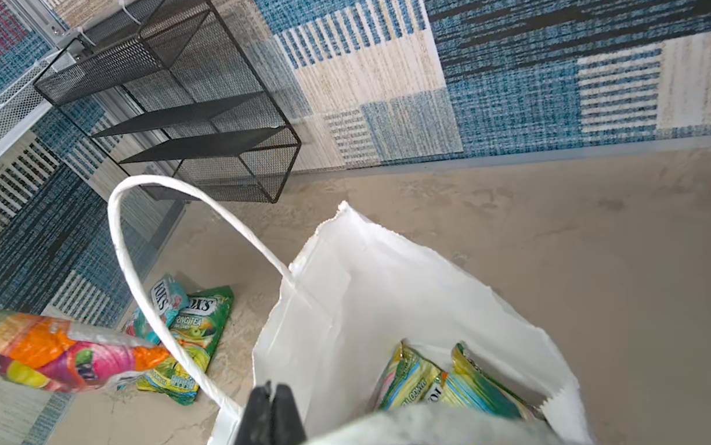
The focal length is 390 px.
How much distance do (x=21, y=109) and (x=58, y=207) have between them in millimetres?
193

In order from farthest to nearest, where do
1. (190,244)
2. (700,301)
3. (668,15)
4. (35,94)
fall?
(190,244) > (35,94) > (668,15) > (700,301)

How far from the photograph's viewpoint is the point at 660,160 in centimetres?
51.3

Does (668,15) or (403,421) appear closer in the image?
(403,421)

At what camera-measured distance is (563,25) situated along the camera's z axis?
0.477 meters

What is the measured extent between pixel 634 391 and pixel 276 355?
1.043 ft

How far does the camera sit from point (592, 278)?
0.461 metres

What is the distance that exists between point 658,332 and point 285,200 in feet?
1.670

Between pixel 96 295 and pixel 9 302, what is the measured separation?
15.8cm

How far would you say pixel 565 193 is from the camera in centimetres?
52.9

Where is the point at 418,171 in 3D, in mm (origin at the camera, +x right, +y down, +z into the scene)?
(90, -75, 639)

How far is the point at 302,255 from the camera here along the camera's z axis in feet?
0.864

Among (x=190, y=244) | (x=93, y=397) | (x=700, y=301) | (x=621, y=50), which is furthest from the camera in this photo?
(x=190, y=244)

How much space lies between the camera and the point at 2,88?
558 mm

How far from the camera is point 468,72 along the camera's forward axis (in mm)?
544

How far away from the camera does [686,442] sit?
0.369 meters

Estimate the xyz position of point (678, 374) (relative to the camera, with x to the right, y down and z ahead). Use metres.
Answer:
(0.252, 0.112, 0.395)

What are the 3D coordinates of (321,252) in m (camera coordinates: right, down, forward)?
(-0.025, 0.019, 0.272)

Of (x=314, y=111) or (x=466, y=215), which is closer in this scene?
(x=466, y=215)

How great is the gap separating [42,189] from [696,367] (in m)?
0.895

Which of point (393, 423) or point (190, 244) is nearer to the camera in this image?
point (393, 423)

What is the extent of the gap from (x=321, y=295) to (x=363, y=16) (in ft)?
1.250

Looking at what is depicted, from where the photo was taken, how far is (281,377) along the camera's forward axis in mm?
242
